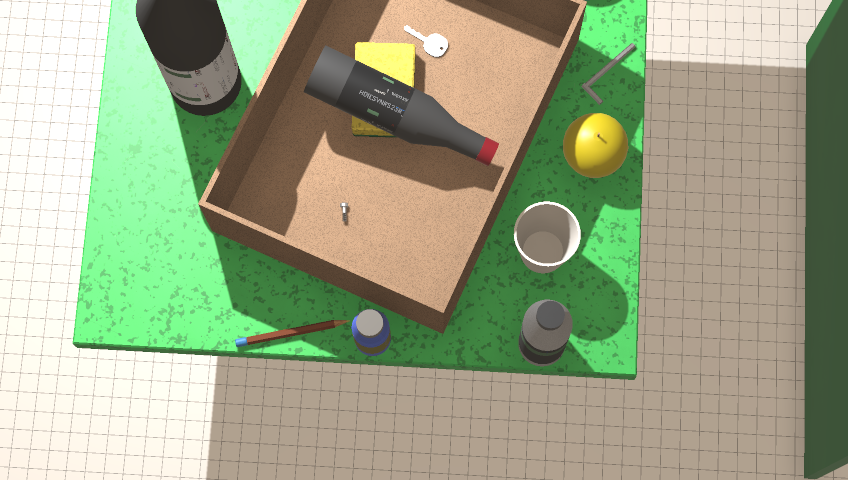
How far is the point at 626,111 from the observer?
2024 millimetres

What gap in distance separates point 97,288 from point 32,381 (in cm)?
84.3

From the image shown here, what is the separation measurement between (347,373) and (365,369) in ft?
0.10

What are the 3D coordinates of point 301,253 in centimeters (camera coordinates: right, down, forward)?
(-13.7, 1.5, 188.0)

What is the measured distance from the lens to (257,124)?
195.8 cm

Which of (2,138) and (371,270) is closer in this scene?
(371,270)

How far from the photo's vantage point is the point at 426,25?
80.72 inches

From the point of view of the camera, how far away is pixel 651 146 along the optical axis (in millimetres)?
2849

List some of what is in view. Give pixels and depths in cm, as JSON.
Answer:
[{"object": "pencil", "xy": [289, 332], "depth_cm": 195.2}]

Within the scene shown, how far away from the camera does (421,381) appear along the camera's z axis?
108.40 inches

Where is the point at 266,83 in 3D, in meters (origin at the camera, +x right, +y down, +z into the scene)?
(-0.179, -0.178, 1.917)

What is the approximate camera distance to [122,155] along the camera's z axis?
6.614 ft

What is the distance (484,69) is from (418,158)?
13.8 cm

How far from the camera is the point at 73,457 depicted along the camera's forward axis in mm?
2728

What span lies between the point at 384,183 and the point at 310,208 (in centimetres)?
9.3

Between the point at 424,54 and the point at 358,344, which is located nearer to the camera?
the point at 358,344

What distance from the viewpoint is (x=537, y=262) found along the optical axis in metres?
1.89

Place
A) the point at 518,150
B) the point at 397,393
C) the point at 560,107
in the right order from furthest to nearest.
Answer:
the point at 397,393 → the point at 560,107 → the point at 518,150
